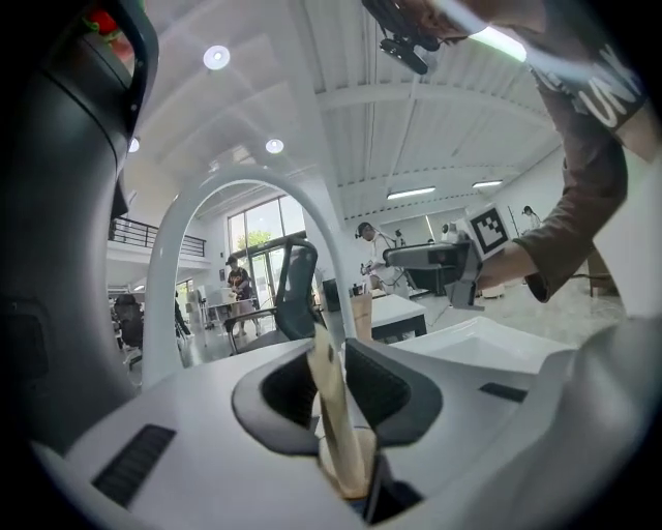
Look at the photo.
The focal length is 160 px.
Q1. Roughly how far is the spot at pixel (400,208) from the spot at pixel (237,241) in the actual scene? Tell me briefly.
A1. Just about 632 centimeters.

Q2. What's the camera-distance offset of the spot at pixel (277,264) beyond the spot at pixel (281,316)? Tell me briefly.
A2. That's about 466 centimeters.

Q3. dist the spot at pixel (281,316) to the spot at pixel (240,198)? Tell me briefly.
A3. About 642 centimeters apart.

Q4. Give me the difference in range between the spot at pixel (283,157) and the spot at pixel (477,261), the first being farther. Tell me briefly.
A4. Something like 425 centimeters.

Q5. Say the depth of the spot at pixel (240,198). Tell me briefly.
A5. Looks like 537 centimeters.

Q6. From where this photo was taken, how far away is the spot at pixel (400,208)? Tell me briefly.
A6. Around 474 centimeters.

